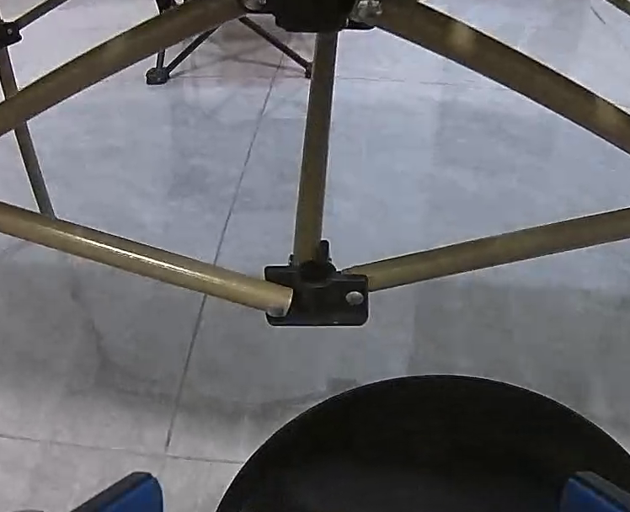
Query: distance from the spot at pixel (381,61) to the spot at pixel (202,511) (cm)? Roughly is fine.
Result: Roughly 97 centimeters in a straight line.
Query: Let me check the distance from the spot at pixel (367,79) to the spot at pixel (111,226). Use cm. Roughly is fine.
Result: ~58 centimeters
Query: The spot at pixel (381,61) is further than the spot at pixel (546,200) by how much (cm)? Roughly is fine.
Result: My estimate is 35 centimeters.
